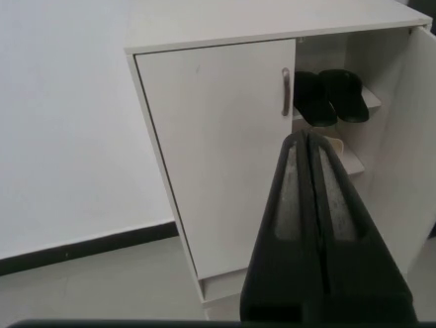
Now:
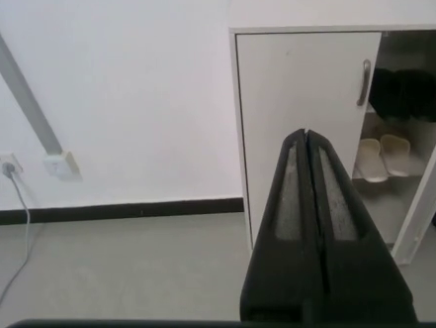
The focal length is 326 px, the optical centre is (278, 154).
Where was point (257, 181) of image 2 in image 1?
[188, 208]
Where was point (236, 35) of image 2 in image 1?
[135, 55]
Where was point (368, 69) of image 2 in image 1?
[288, 77]
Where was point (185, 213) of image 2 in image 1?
[118, 247]
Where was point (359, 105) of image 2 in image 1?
[284, 115]
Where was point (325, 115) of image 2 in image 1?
[251, 129]
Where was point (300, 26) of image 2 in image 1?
[206, 39]
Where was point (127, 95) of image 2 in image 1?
[23, 128]
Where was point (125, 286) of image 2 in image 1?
out of view
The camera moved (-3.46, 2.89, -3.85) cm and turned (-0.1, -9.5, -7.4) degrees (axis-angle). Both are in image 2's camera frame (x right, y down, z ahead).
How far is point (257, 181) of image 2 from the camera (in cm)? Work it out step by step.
In image 1: (188, 208)
Lens distortion: small
Corrected for the turn = (188, 208) rotated by (0.1, 9.5, 7.4) degrees = (238, 197)
Parallax in x = 238 - 257 = -19 px
Pixels from centre = 238 - 278 = -40 px
Depth = (focal length * move right - pixels from centre * move ahead) / parallax = (326 * (-3.46) - (-40) * (-3.85)) / (-19) = (-1127.96 - 154) / (-19) = -1281.96 / (-19) = 67.5 cm
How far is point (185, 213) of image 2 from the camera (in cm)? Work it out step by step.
In image 1: (118, 247)
Lens distortion: small
Corrected for the turn = (118, 247) rotated by (0.1, 9.5, 7.4) degrees = (171, 224)
Parallax in x = 171 - 185 = -14 px
Pixels from centre = 171 - 278 = -107 px
Depth = (focal length * move right - pixels from centre * move ahead) / parallax = (326 * (-3.46) - (-107) * (-3.85)) / (-14) = (-1127.96 - 411.95) / (-14) = -1539.91 / (-14) = 110.0 cm
